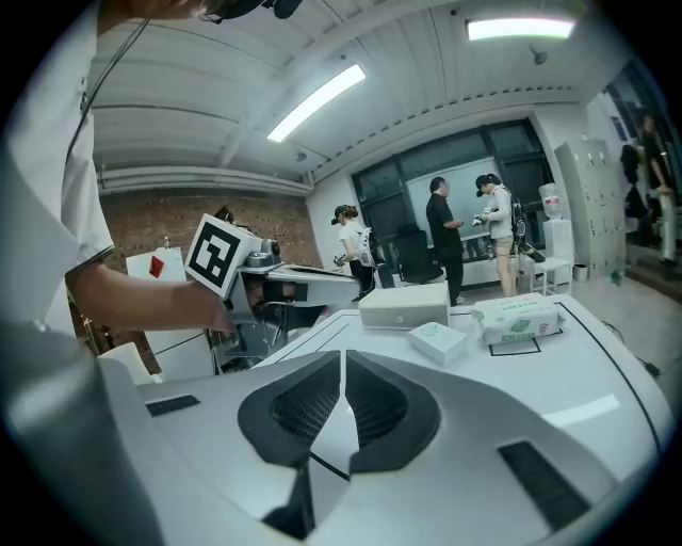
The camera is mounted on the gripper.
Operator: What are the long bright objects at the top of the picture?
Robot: Ceiling lights
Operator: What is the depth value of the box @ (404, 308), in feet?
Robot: 1.2 feet
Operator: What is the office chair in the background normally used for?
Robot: It is normally used for sitting on, typically at a desk.
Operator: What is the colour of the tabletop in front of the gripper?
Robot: White
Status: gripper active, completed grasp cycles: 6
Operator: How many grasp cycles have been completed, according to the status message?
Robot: 6 grasp cycles
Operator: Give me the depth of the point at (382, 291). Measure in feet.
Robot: 1.7 feet
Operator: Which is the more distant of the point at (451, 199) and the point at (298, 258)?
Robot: the point at (298, 258)
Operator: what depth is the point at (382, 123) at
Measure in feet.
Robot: 6.4 feet
